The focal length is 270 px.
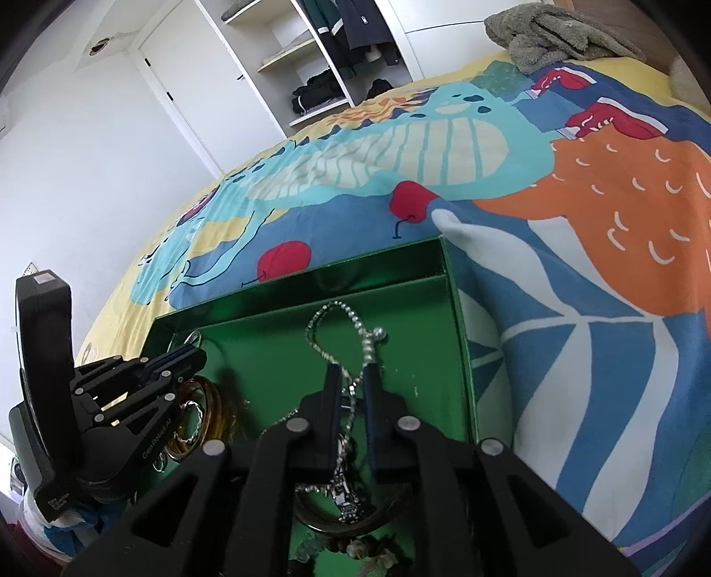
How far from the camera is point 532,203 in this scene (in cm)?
16.0

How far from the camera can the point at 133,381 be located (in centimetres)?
14.9

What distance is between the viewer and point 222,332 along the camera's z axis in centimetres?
23.0

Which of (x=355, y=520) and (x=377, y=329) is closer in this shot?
(x=355, y=520)

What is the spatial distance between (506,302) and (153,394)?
0.20m

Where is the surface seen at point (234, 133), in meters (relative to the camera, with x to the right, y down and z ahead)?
(-0.940, -1.327, 1.741)

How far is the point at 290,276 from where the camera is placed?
7.28 inches

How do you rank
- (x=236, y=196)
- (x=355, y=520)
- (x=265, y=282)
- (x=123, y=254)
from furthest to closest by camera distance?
(x=123, y=254)
(x=236, y=196)
(x=265, y=282)
(x=355, y=520)

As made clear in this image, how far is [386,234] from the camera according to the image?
205mm

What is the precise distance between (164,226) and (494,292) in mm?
1153

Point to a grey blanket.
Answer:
[560,33]

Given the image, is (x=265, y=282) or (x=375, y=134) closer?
(x=265, y=282)

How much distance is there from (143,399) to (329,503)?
0.12m

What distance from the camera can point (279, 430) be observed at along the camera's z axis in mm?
73

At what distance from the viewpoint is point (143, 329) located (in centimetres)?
32.9

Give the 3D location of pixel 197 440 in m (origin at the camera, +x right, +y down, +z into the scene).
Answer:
(-0.109, 0.100, 0.152)

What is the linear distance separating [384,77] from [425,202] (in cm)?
145.9

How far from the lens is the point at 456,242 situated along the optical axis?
0.508 ft
